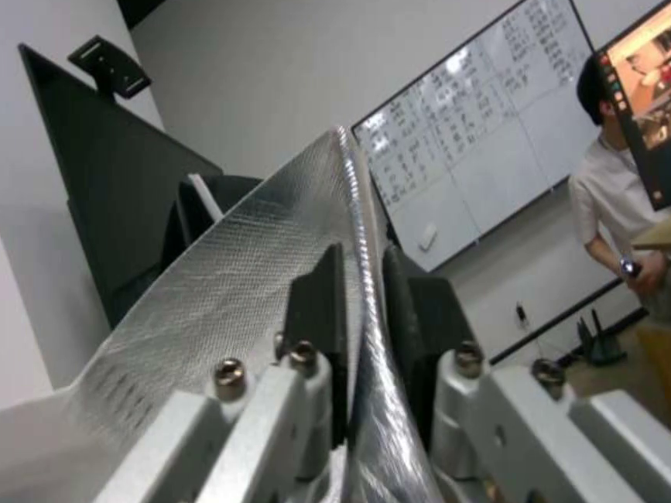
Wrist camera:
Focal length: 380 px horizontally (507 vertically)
Tell me how far into the scene the point at x=48, y=206 sits, measured from the camera. Report lengths in m.

About 0.94 metres.

What distance separates the point at x=593, y=334 from the point at x=415, y=39 in m?

About 1.97 metres.

Can you tell me which is farther away, the point at x=11, y=82 or the point at x=497, y=137?

The point at x=497, y=137.

Quick one: depth of the point at x=415, y=39 in m?

About 2.49 metres.

What is the depth value of the point at x=479, y=178 in m?

About 2.38 metres.

distance from the point at x=48, y=206 to the point at x=129, y=149 in m?

About 0.22 metres.

